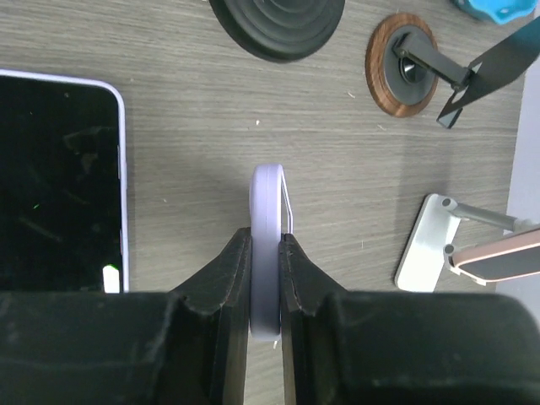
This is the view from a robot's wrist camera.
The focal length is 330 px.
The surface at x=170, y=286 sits 243 mm from the camera.
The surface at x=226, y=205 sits 253 mm from the camera.
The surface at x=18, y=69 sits 183 mm from the camera.
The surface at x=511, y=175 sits 433 mm from the camera.
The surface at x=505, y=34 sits 380 mm from the camera.
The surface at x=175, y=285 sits 244 mm from the camera.
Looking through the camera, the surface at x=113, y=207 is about 206 mm away.
